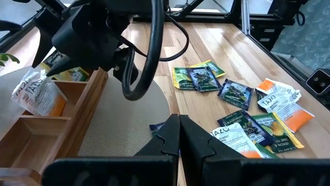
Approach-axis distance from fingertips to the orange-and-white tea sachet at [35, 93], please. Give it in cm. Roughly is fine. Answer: roughly 12 centimeters
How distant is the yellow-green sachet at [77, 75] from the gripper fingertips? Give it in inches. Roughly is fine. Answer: roughly 11 inches
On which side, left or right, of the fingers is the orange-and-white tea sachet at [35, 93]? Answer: left
